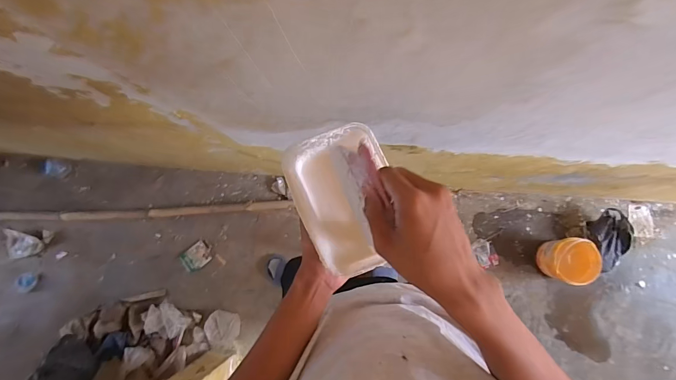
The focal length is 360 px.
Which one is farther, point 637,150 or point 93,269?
point 93,269

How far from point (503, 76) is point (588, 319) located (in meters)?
1.19

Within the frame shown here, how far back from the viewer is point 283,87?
1.915ft

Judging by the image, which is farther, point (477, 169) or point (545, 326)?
point (545, 326)

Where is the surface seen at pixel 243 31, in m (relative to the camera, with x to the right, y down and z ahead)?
(-0.116, -0.196, 0.437)

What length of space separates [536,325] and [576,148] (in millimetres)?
783

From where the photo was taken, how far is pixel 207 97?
0.67 meters

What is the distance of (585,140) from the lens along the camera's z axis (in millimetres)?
727

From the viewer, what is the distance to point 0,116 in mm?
943

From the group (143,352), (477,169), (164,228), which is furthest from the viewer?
(164,228)

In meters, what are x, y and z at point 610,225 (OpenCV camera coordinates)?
(0.935, 0.121, 1.209)

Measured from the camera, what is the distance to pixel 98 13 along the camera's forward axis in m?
0.42

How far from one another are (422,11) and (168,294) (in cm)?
141.7

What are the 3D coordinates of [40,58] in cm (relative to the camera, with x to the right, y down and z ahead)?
(-46.2, -20.6, 55.5)

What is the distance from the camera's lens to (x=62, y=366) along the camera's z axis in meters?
1.14

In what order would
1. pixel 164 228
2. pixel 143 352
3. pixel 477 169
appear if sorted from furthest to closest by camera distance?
pixel 164 228
pixel 143 352
pixel 477 169

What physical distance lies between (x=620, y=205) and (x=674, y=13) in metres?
1.22

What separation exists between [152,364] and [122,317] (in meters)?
0.22

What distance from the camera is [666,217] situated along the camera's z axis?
1266 mm

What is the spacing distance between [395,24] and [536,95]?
291 millimetres

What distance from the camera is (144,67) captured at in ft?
1.83

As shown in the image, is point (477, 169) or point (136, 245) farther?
point (136, 245)

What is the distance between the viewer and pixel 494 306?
29.8cm
